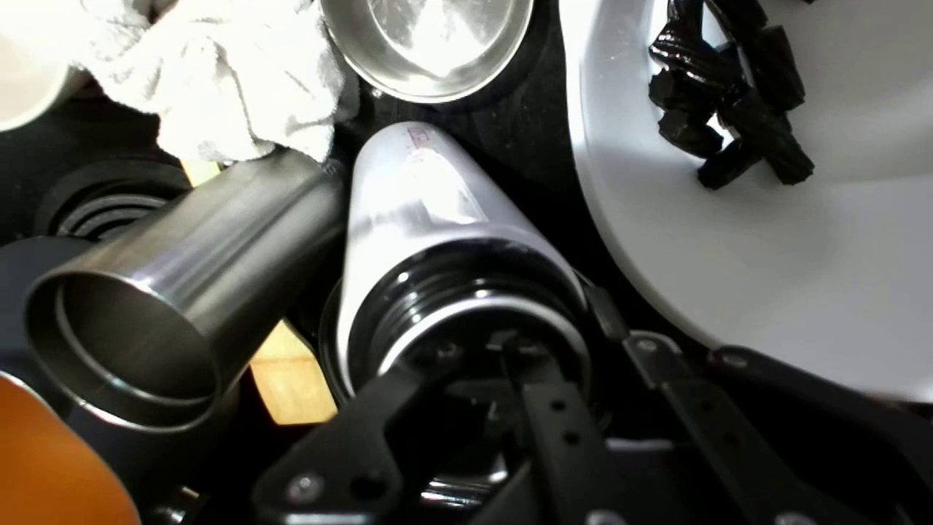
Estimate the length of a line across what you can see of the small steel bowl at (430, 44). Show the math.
True size ≈ 9.4 cm
Edges: (341, 52), (517, 52)
Size in pixels = 517 - 341 = 176 px
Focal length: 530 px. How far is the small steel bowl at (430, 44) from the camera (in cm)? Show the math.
Distance from the camera = focal length × true size / size in pixels = 530 × 9.4 / 176 = 28.3 cm
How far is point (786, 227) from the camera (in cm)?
28.7
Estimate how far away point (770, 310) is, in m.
0.242
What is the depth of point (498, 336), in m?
0.136
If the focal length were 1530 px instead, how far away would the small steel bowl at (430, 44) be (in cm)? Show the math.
Distance from the camera = focal length × true size / size in pixels = 1530 × 9.4 / 176 = 81.7 cm
